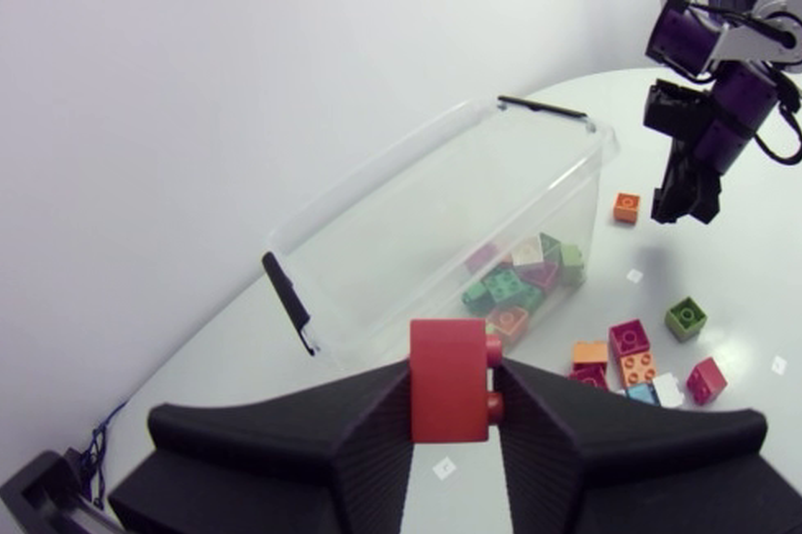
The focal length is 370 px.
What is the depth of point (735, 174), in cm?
43.6
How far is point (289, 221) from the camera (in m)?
0.316
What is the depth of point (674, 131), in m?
0.274
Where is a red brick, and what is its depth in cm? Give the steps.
Position in the image: (448, 377)
Endpoints: (454, 317), (457, 442)
Span in the image = sqrt((457 - 454)^2 + (442 - 317)^2) = 125 px
Real span ≈ 3.4 cm
Depth = focal length * real span / span in the image = 370 * 3.4 / 125 = 10.1 cm
